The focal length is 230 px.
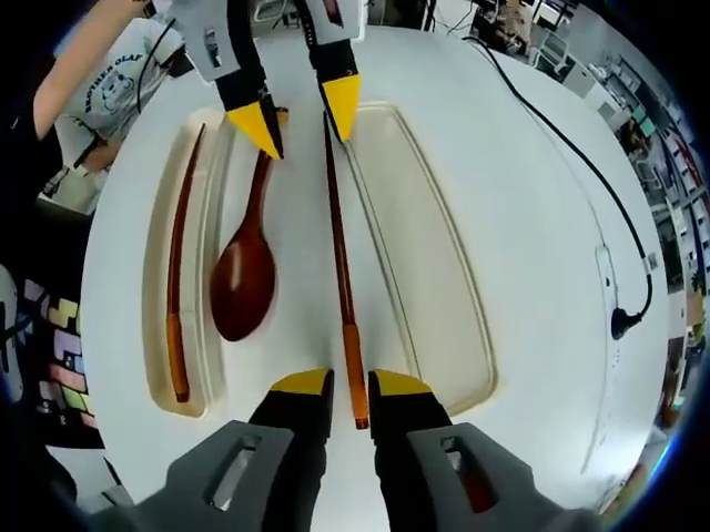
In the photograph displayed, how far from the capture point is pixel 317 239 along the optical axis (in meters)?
0.137

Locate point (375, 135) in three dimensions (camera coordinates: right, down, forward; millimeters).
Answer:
(17, -99, 159)

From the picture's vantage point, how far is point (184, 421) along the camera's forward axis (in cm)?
10.2

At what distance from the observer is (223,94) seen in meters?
0.084

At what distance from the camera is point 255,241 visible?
0.126 m

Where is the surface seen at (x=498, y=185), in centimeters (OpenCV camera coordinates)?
(11.7, -6.4, 15.4)

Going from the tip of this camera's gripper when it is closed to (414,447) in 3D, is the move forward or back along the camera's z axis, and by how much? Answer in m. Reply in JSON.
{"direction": "back", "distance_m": 0.084}

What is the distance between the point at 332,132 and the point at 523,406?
252 mm

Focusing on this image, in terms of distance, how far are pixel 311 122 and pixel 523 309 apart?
215 millimetres

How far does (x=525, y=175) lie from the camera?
0.525 ft

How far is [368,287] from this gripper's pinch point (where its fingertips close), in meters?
0.043

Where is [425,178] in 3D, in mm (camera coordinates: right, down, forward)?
(50, -60, 150)

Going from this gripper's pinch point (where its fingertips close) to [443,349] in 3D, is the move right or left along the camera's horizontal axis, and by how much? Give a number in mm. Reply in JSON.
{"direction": "right", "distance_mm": 41}

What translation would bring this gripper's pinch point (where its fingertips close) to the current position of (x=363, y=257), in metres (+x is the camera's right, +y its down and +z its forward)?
(-0.006, -0.060, 0.008)

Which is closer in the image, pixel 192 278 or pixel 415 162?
pixel 192 278

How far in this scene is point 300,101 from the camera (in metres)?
0.170

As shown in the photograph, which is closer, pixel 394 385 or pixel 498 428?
pixel 394 385

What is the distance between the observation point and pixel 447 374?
4.67 inches

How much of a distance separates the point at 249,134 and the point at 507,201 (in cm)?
18.8

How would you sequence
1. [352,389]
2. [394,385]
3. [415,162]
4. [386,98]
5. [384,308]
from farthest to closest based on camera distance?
[386,98], [415,162], [384,308], [352,389], [394,385]

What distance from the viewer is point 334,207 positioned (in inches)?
5.60

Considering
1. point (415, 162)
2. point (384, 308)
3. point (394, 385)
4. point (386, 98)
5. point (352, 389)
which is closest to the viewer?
point (394, 385)

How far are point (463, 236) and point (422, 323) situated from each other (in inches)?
2.45

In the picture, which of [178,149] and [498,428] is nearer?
[498,428]

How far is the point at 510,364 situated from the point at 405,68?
307mm

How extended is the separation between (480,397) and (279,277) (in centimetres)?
14.5

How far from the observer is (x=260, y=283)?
4.62 inches
